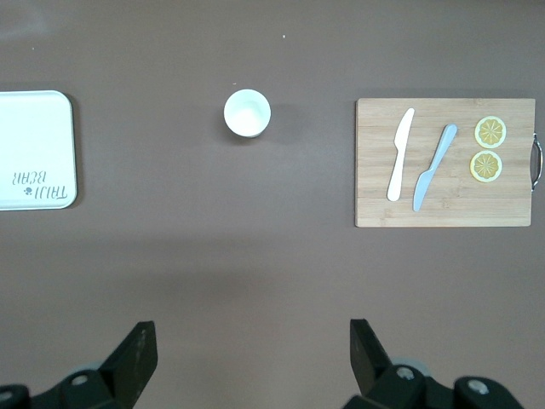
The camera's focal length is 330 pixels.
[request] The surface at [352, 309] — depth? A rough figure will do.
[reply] about 64 cm
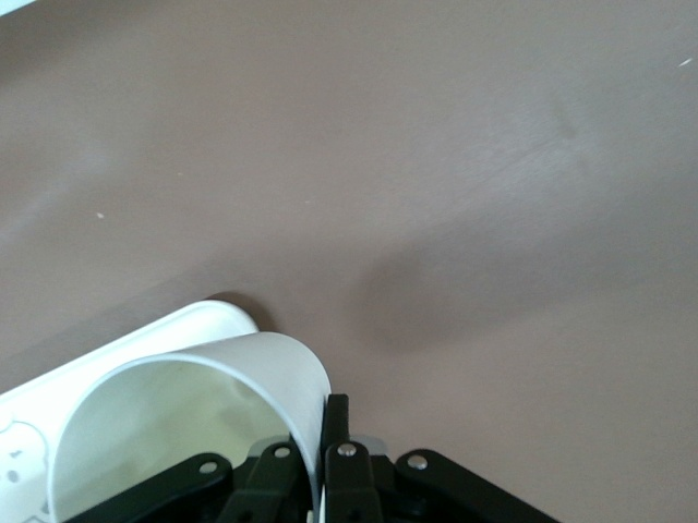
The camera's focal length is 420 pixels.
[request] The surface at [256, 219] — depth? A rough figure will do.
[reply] about 28 cm
